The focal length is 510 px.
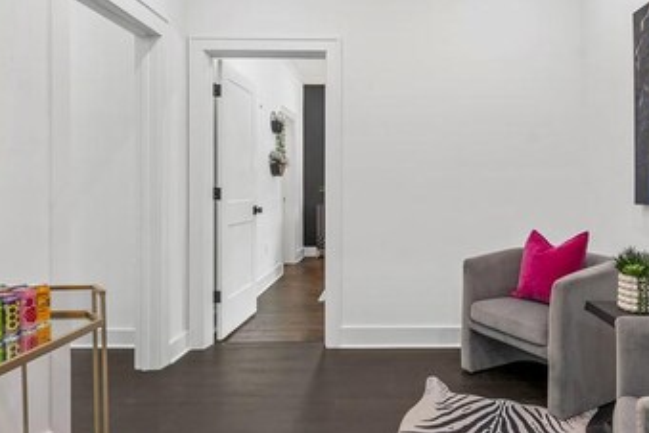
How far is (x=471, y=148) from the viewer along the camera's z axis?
350 centimetres

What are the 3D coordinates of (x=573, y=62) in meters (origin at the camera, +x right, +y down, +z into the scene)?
(1.77, -1.09, 3.37)

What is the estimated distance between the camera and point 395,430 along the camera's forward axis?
2418 mm

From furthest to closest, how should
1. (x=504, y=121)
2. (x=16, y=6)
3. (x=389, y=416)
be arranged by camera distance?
(x=504, y=121), (x=389, y=416), (x=16, y=6)

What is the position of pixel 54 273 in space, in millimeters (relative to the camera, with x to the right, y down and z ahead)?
(-1083, 224, 2311)

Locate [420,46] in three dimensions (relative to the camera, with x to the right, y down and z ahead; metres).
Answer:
(0.69, -1.19, 3.50)

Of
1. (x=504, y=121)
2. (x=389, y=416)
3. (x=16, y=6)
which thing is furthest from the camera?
(x=504, y=121)

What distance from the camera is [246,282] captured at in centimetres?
458

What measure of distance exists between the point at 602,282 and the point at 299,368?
1861 mm

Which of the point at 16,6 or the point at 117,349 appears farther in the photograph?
the point at 117,349

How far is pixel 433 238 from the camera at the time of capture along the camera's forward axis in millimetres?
3573

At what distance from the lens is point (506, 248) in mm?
3505

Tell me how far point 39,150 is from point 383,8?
234cm

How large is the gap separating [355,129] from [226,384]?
181cm

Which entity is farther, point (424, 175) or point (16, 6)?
point (424, 175)

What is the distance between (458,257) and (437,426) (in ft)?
4.58

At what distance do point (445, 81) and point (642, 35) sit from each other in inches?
51.9

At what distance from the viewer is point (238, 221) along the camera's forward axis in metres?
4.30

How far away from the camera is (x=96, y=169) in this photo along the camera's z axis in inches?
146

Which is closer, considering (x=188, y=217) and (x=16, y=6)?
(x=16, y=6)

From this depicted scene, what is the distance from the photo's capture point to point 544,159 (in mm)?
3441

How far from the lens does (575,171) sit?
3.41 metres

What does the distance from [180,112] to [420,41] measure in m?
1.70
